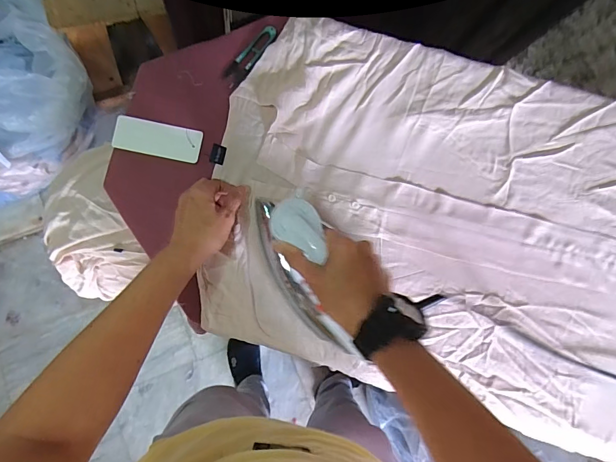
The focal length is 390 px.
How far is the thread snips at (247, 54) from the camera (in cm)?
54.9
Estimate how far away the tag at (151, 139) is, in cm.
54.3
